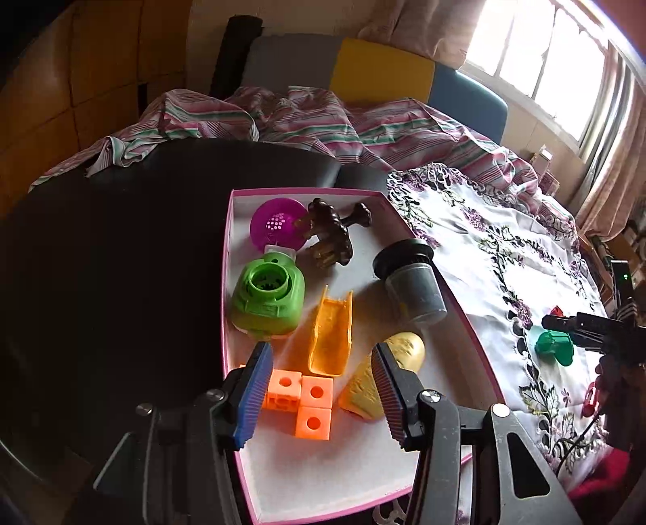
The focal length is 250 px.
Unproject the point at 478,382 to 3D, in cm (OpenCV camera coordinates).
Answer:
(13.0, 8.2, 16.2)

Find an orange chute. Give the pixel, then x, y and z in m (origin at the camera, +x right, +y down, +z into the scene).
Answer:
(331, 335), at (0.008, 0.037, 0.173)

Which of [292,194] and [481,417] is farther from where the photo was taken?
[292,194]

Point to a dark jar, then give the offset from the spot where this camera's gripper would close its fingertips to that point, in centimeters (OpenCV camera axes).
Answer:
(411, 282), offset (7.0, -3.5, 5.0)

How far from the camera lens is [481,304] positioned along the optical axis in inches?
9.94

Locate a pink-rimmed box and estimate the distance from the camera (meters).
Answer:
[306, 190], 0.274 meters

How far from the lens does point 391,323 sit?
0.205 meters

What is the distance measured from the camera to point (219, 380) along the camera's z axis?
0.158 m

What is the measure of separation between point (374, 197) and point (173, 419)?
0.303 m

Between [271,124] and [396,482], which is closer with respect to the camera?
[396,482]

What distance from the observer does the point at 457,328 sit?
0.628 ft

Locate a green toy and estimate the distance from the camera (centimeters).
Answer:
[268, 299], 15.9 centimeters

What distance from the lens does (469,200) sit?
1.509 ft

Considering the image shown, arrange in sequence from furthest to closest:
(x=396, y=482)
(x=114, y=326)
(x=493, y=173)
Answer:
1. (x=493, y=173)
2. (x=114, y=326)
3. (x=396, y=482)

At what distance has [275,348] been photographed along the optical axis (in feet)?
0.572

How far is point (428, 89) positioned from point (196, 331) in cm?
104.2

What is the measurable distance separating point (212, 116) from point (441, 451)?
718 millimetres

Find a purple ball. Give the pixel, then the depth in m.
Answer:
[277,227], 0.218 m

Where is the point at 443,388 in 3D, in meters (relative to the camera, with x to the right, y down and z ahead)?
(0.099, 0.086, 0.170)

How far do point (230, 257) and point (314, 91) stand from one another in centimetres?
78.5

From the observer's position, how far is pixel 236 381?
8.7 cm

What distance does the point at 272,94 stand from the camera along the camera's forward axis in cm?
70.1
